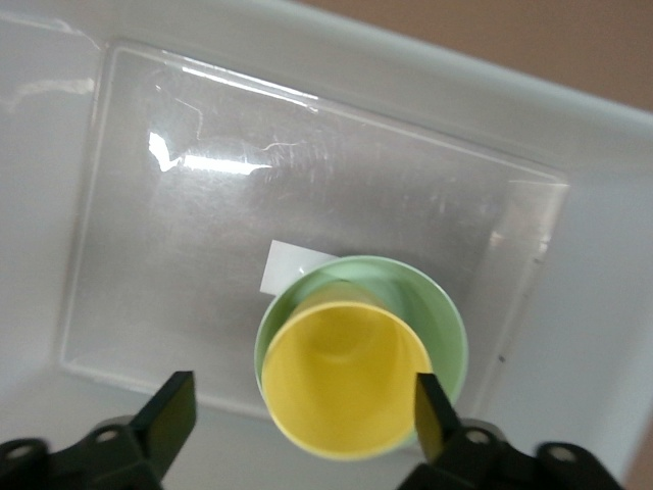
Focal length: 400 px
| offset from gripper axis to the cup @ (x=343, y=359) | 1.9 cm right / 2.1 cm down. |
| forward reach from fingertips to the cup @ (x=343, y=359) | 10.0 cm. |
